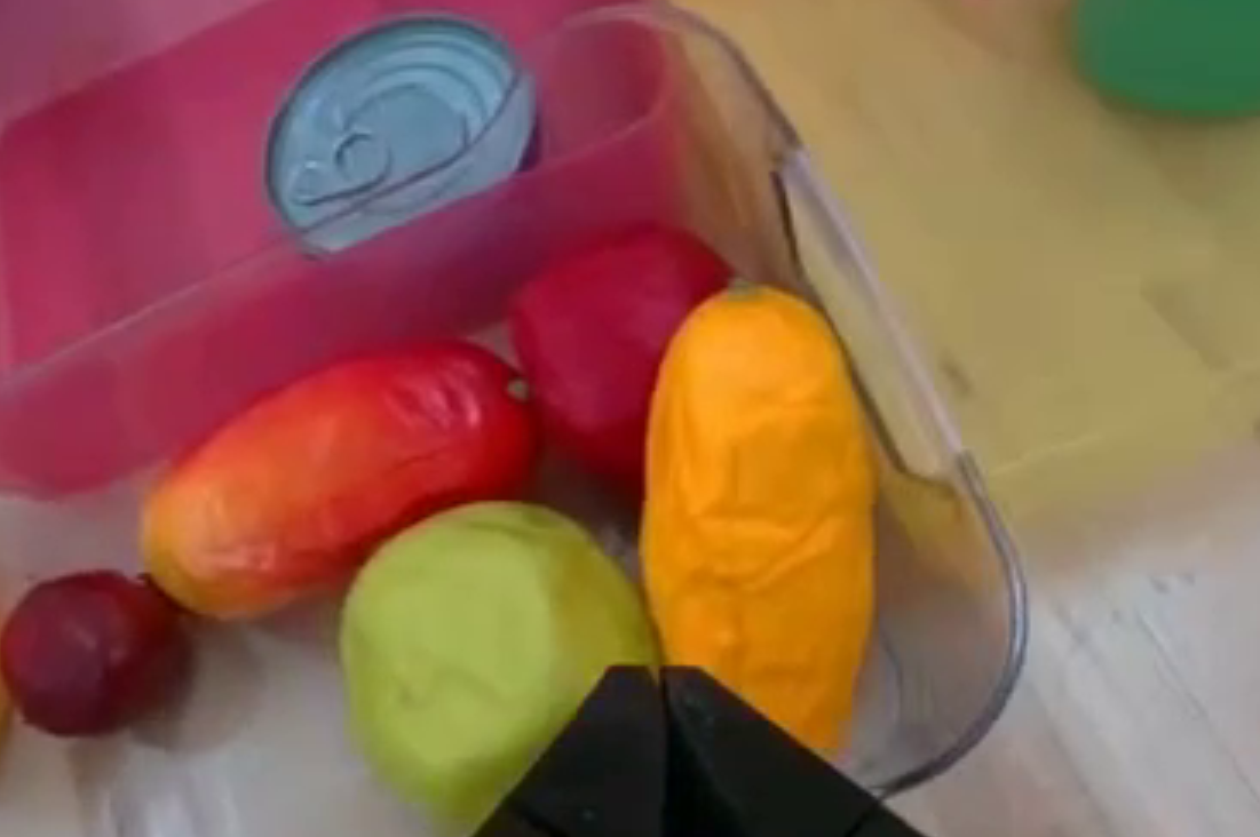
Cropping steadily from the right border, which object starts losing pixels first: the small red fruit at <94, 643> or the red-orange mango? The red-orange mango
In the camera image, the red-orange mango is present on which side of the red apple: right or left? Left
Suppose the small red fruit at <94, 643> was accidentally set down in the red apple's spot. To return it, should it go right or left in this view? Left
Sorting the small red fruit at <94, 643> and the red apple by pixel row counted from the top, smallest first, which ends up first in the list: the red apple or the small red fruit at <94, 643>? The red apple
